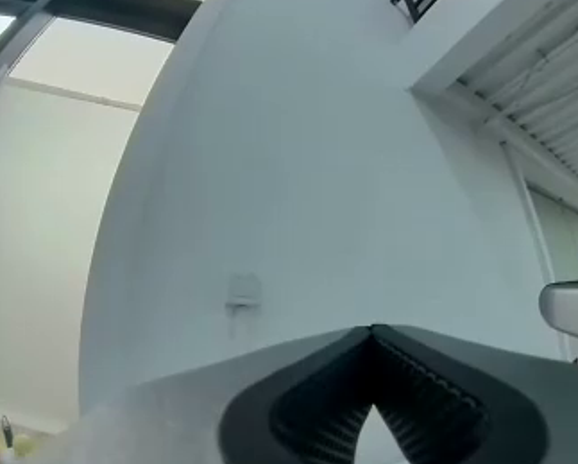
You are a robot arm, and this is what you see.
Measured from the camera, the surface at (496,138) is 1574 mm away.
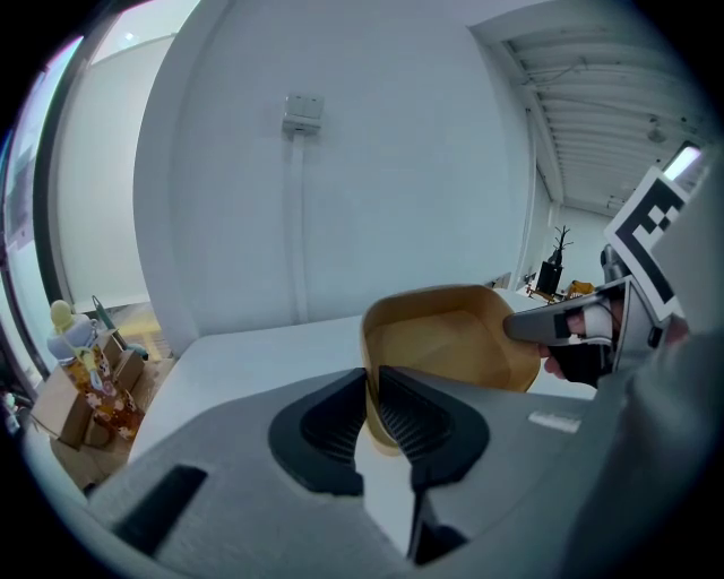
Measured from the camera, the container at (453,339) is 158 mm away.
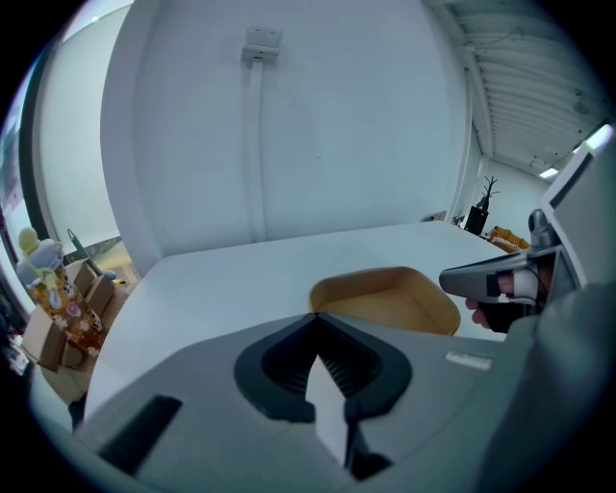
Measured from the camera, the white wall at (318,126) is 324 mm away.
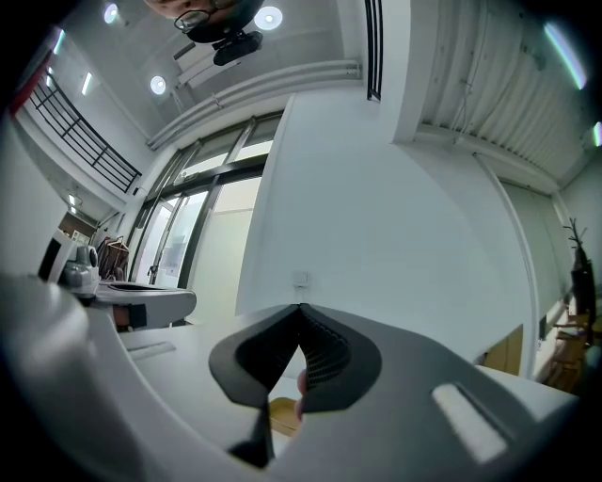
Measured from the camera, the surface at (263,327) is 72 mm away.
